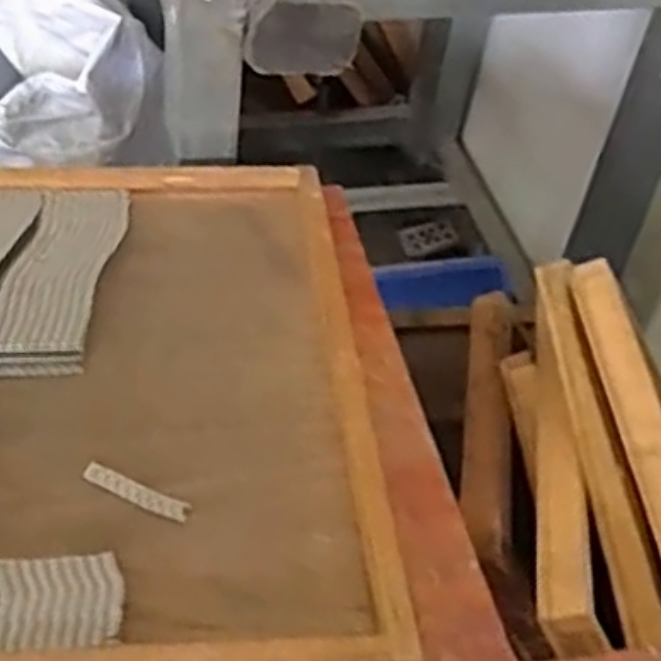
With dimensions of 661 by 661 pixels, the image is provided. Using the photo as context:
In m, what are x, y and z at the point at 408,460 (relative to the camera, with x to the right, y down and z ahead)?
(0.049, 0.083, 0.682)

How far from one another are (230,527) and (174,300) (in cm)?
19.4

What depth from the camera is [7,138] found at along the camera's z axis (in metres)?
0.998

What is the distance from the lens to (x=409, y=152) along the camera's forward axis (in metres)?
1.572

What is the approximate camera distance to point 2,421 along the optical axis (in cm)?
62.6

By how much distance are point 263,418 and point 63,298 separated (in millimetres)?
163

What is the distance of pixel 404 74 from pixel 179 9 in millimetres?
898

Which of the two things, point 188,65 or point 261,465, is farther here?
point 188,65

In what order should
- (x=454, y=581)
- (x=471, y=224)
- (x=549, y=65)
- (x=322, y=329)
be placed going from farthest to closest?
(x=471, y=224) > (x=549, y=65) > (x=322, y=329) > (x=454, y=581)

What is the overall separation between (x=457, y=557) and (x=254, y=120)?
0.957m

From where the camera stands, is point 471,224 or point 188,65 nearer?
point 188,65

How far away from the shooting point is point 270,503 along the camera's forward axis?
0.611m

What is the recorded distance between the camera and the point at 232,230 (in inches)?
30.58

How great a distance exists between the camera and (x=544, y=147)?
1.304 metres

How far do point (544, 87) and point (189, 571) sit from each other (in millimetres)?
896

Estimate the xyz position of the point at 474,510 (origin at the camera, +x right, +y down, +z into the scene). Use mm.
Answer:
(101, 126, 758)

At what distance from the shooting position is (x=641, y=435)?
664 mm

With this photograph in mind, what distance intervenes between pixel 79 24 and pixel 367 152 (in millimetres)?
603

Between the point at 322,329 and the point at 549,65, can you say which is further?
the point at 549,65

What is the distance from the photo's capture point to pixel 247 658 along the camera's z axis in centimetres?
52.9

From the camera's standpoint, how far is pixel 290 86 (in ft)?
4.772

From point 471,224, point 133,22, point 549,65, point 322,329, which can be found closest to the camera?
point 322,329

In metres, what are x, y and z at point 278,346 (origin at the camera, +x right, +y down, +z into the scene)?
(-0.037, 0.010, 0.703)
